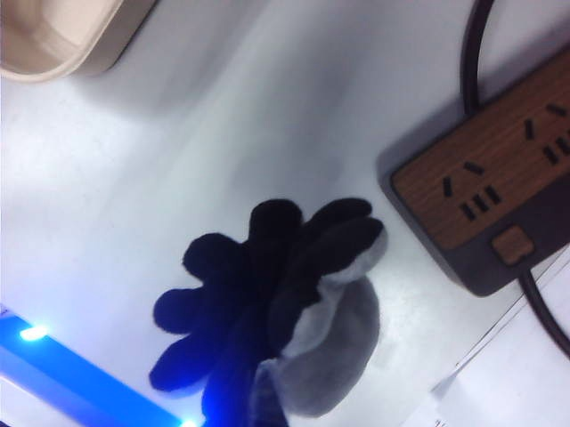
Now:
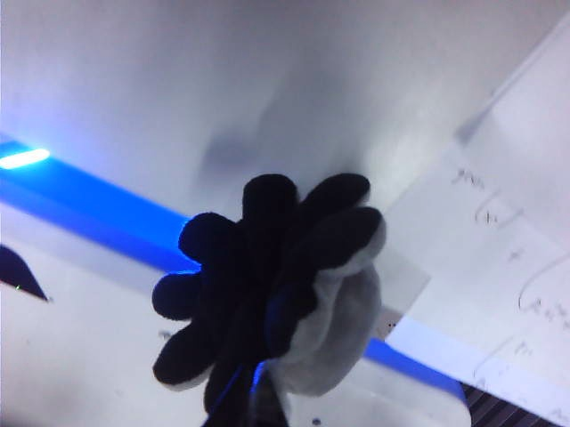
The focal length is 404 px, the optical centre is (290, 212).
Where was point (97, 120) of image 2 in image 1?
[148, 345]
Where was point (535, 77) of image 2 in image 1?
[488, 356]
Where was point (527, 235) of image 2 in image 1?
out of view
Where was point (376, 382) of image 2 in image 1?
out of view
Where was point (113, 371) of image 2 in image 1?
out of view
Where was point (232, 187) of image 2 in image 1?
hidden
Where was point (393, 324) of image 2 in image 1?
out of view
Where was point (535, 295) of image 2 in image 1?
out of view
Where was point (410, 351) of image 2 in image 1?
out of view
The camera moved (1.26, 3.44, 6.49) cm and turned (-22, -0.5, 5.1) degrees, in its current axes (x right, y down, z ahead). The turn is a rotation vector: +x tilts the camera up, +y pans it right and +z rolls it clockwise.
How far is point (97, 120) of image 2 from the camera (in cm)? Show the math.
Same point in image 1: (148, 345)
Lens distortion: small
With the camera's turn undone = (148, 345) rotated by (22, 0.5, -5.1) degrees = (164, 197)
Parallax in y = 197 - 120 = 77 px
Pixels from centre = 197 - 212 = -15 px
Depth = (focal length * move down - pixels from centre * move ahead) / parallax = (404 * 3.44 - (-15) * 6.49) / 77 = (1389.76 - (-97.35)) / 77 = 1487.11 / 77 = 19.3 cm
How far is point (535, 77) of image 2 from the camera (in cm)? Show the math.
Same point in image 1: (488, 356)
Lens distortion: small
With the camera's turn undone = (488, 356) rotated by (22, 0.5, -5.1) degrees = (487, 178)
Parallax in y = 178 - 77 = 101 px
Pixels from centre = 178 - 212 = -34 px
Depth = (focal length * move down - pixels from centre * move ahead) / parallax = (404 * 3.44 - (-34) * 6.49) / 101 = (1389.76 - (-220.66)) / 101 = 1610.42 / 101 = 15.9 cm
